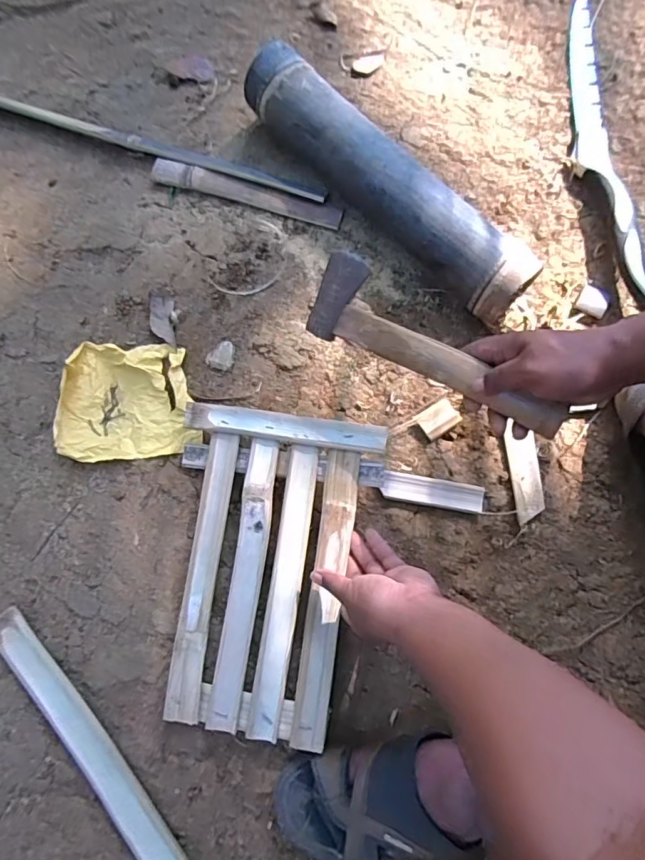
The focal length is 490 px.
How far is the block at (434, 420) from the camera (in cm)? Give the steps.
Edges: (413, 425), (448, 399)
Real size ≈ 5.5 cm
Apparent size = √((448 − 413)² + (425 − 399)²) = 44 px
Distance = focal length × real size ÷ apparent size = 490 × 5.5 ÷ 44 = 61.2 cm
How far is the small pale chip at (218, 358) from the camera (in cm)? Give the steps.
Edges: (223, 340), (223, 372)
Real size ≈ 4.2 cm
Apparent size = 372 − 340 = 32 px
Distance = focal length × real size ÷ apparent size = 490 × 4.2 ÷ 32 = 64.3 cm
